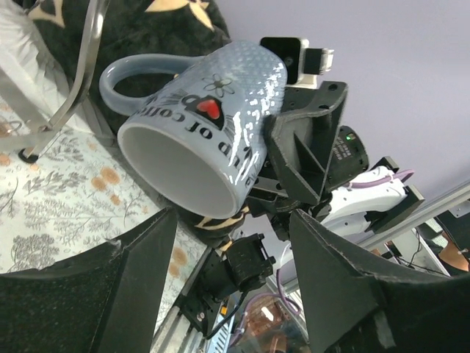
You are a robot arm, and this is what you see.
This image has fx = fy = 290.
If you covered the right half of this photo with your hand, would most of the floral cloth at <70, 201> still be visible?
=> Yes
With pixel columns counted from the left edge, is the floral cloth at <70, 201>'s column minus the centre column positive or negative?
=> Negative
